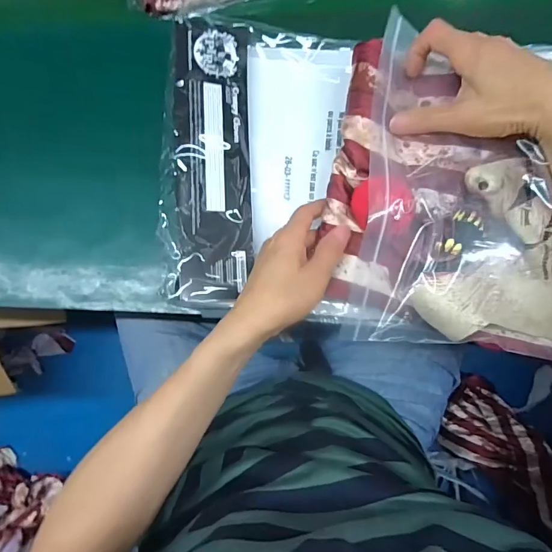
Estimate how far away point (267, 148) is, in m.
0.414
